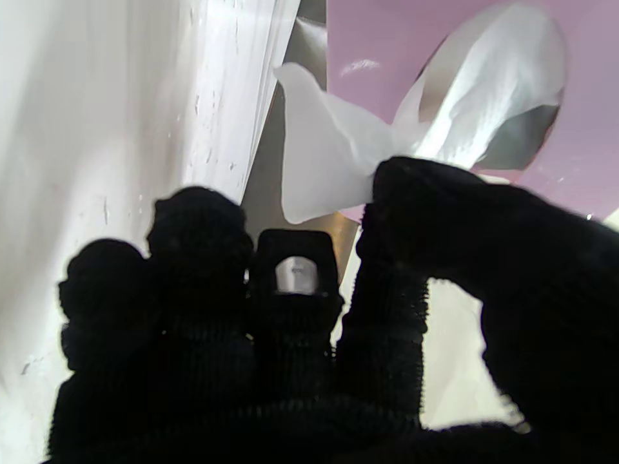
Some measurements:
Q1. As seen in the photo, which lies farther from the camera: pixel (200, 261) or pixel (221, 167)?
A1. pixel (221, 167)

Q2. Measure how much further back pixel (184, 106) is relative to pixel (18, 206). Give it in mm.
A2. 121mm

Q3. I'd like to know the distance between pixel (113, 374) and pixel (18, 206). Give it in mm.
A3. 97mm

Q4. Depth of pixel (33, 417) from the viewer? Give it in mm.
A4. 169mm

Q5. depth of pixel (90, 182)
Give it in mm.
A5. 165mm

Q6. Estimate how far from the lens pixel (113, 374) is. Give it in mm.
A6. 74mm

